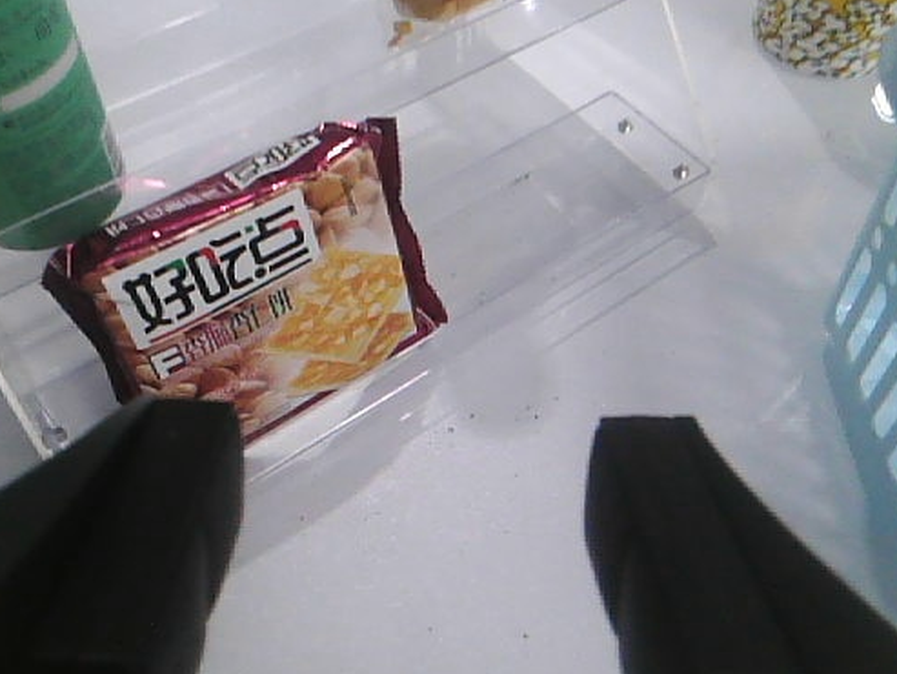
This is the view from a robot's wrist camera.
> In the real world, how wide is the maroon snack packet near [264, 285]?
About 13.5 centimetres.
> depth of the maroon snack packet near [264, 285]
About 35.3 centimetres.
